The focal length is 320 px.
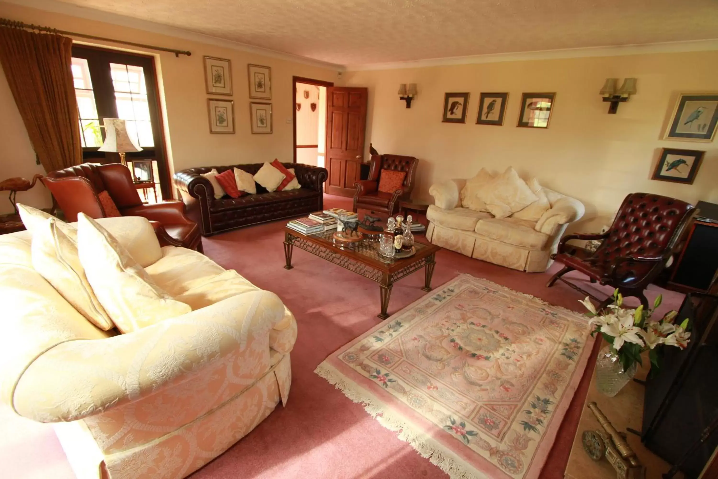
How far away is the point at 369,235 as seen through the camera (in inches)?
121

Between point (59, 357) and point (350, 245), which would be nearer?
point (59, 357)

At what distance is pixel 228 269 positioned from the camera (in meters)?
2.66

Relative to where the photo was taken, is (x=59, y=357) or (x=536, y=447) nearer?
(x=59, y=357)

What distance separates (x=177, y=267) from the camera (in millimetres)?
2189

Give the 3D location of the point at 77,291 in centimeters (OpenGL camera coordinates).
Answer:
(-115, -21, -130)

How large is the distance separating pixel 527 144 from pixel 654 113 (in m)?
1.32

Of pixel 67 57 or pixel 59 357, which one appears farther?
pixel 67 57

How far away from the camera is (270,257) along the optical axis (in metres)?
3.56

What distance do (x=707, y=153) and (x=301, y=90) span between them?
6.66 metres

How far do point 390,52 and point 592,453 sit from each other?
4941mm

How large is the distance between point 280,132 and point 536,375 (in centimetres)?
522

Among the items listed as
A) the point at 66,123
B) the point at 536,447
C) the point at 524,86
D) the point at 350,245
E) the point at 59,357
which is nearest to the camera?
the point at 59,357

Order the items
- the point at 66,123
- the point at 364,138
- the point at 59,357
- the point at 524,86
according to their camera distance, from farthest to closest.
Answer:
the point at 364,138 → the point at 524,86 → the point at 66,123 → the point at 59,357

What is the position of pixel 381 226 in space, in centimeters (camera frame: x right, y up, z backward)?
(23, 13, -331)

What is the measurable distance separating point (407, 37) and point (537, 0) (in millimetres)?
1652

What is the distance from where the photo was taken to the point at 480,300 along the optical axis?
2.89m

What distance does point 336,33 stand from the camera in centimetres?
376

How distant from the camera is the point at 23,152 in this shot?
3.32 m

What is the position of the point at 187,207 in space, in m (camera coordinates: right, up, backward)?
(-2.25, 0.42, -4.17)

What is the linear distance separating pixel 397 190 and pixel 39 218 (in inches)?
152

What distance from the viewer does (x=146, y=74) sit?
13.8 ft

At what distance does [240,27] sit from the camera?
3777 mm
